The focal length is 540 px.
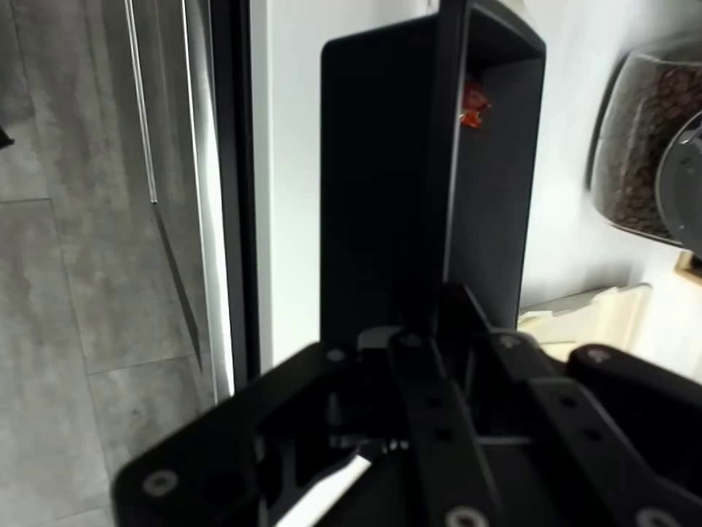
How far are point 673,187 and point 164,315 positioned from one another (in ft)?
3.930

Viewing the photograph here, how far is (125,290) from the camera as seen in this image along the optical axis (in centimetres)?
127.2

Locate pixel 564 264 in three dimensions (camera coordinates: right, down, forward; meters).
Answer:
(0.213, 0.001, 0.546)

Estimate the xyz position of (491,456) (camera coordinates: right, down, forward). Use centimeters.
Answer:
(2.4, 3.3, 9.3)

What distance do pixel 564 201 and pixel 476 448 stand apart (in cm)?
46.3

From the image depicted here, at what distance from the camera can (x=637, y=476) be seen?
0.078 m

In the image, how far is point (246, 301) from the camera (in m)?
0.467

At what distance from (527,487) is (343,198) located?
0.125 meters

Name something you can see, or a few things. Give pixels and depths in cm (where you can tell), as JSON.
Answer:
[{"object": "tray", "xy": [378, 183], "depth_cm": 18.2}, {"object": "small red wrapper", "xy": [474, 103]}]

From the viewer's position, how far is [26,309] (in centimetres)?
119.8

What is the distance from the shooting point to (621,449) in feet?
0.283

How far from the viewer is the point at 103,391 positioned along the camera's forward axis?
4.512ft

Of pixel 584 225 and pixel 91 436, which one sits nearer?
pixel 584 225

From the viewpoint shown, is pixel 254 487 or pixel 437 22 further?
pixel 437 22

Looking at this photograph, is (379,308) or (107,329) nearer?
(379,308)

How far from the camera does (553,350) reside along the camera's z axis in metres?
0.586

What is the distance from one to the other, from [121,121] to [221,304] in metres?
0.831

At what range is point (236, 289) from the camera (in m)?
0.452
